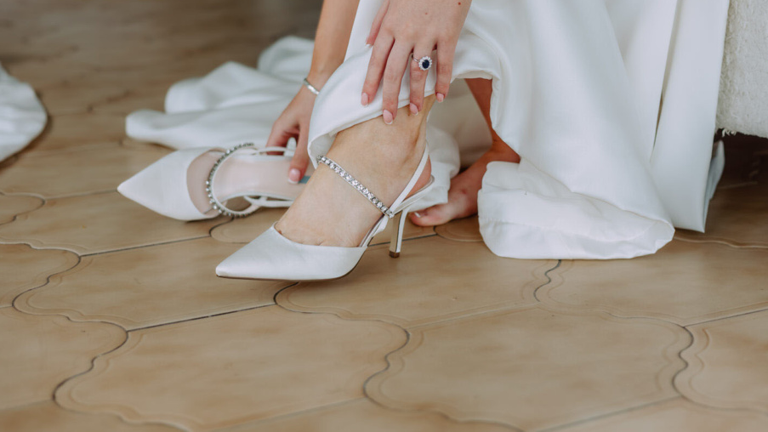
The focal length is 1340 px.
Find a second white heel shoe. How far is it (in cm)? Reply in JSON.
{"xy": [321, 258], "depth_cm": 126.2}
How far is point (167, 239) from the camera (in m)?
1.432
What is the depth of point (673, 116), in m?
1.417
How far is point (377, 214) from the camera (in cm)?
130.3
